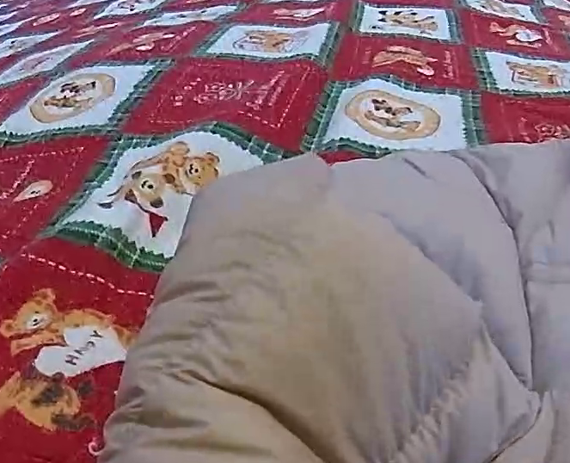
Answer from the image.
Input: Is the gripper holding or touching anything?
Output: No gripper can be seen in the photo, so there is no sign of anything being held or touched.
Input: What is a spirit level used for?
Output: It is used to check whether a surface is perfectly horizontal or vertical.
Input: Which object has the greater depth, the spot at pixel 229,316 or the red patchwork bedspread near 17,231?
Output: red patchwork bedspread near 17,231
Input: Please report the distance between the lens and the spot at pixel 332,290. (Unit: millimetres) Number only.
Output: 102
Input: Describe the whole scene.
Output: A puffy, quilted beige-grey item, perhaps a jacket or a blanket, fills the lower right of the view. It lies on a red, white and green checked fabric printed with cartoon animals such as teddy bears. The patterned fabric stretches away to the top of the picture.
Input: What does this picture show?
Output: It shows a padded beige-grey item lying on a festive-looking patchwork-style fabric decorated with bears.
